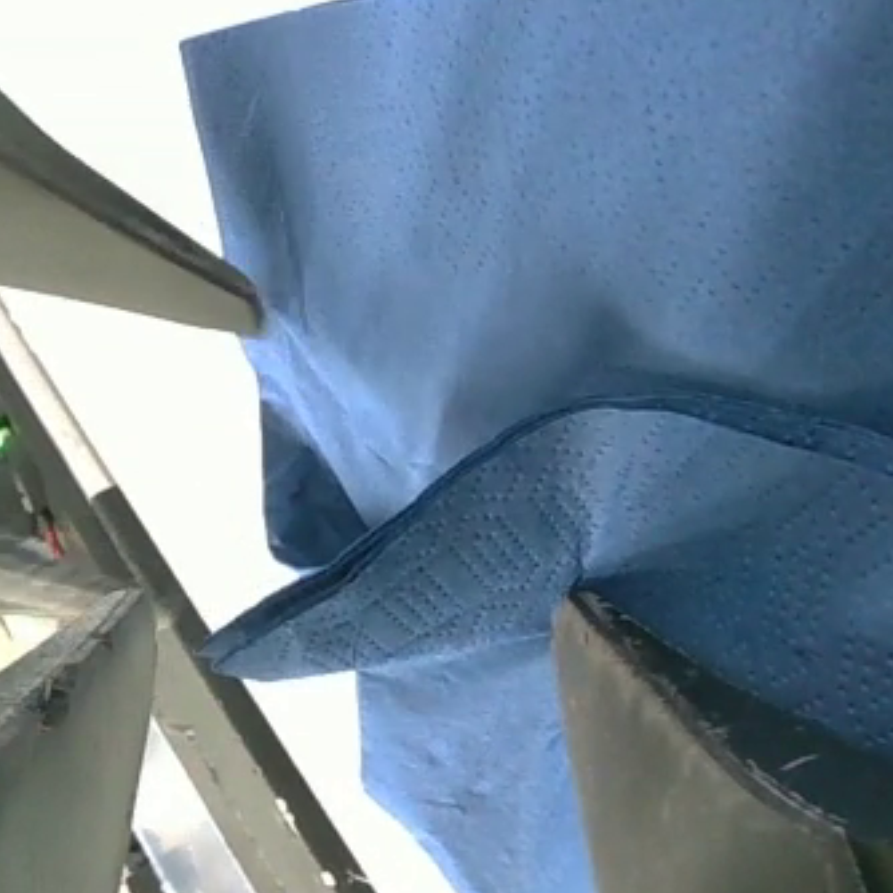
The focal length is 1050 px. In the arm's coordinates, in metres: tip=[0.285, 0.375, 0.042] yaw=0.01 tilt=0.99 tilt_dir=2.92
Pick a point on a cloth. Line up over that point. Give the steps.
Cloth: pixel (634, 231)
Going straight down, the gripper lands at: (373, 595)
Error right in the image ≈ 0.015 m
Error up in the image ≈ 0.056 m
Image right, in the arm's axes = (cos(yaw), sin(yaw)) = (cos(0.01), sin(0.01)) = (1.000, 0.010)
Image up, in the arm's axes = (-sin(yaw), cos(yaw)) = (-0.010, 1.000)
Move = error right × image right + error up × image up = 0.015 × (1.000, 0.010) + 0.056 × (-0.010, 1.000) = (0.014, 0.056) m
Target = tip + move = (0.285, 0.375) + (0.014, 0.056) = (0.299, 0.431) m
Length of the move = √(0.014² + 0.056²) = 0.058 m
Already lined up (within 0.02 m)? 0.058 ≥ 0.02, so no
